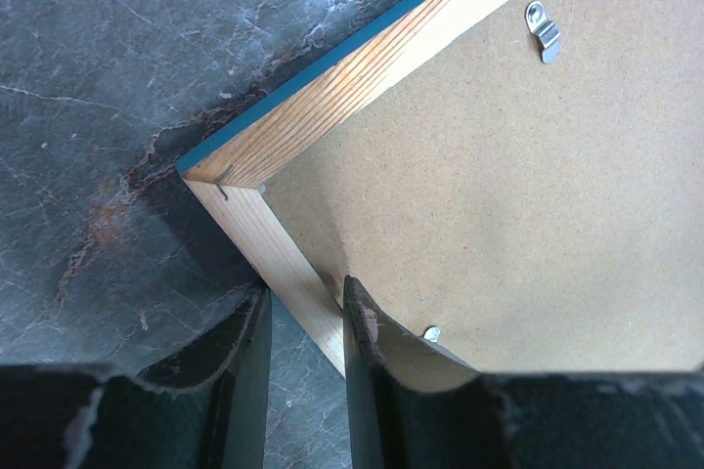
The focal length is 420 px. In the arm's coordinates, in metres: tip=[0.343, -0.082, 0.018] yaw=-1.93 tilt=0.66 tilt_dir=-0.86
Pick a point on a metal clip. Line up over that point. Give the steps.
Metal clip: at (543, 28)
Going straight down, the gripper lands at: (307, 288)
Error right in the picture ≈ 0.088 m
Error up in the picture ≈ 0.087 m
Picture right, in the arm's axes = (cos(yaw), sin(yaw)) = (cos(-1.93), sin(-1.93)) = (-0.352, -0.936)
Picture up, in the arm's axes = (-sin(yaw), cos(yaw)) = (0.936, -0.352)
Move = error right × picture right + error up × picture up = 0.088 × (-0.352, -0.936) + 0.087 × (0.936, -0.352) = (0.050, -0.113) m
Target = tip + move = (0.343, -0.082) + (0.050, -0.113) = (0.393, -0.195) m
Length of the move = √(0.050² + (-0.113)²) = 0.124 m
Lined up already (within 0.02 m)? 0.124 ≥ 0.02, so no
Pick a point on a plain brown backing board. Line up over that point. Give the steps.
Plain brown backing board: at (508, 194)
Going straight down, the gripper lands at: (307, 288)
Error right in the picture ≈ 0.086 m
Error up in the picture ≈ 0.026 m
Picture right, in the arm's axes = (cos(yaw), sin(yaw)) = (cos(-1.93), sin(-1.93)) = (-0.352, -0.936)
Picture up, in the arm's axes = (-sin(yaw), cos(yaw)) = (0.936, -0.352)
Move = error right × picture right + error up × picture up = 0.086 × (-0.352, -0.936) + 0.026 × (0.936, -0.352) = (-0.006, -0.090) m
Target = tip + move = (0.343, -0.082) + (-0.006, -0.090) = (0.337, -0.172) m
Length of the move = √((-0.006)² + (-0.090)²) = 0.090 m
Lined up already (within 0.02 m)? 0.090 ≥ 0.02, so no
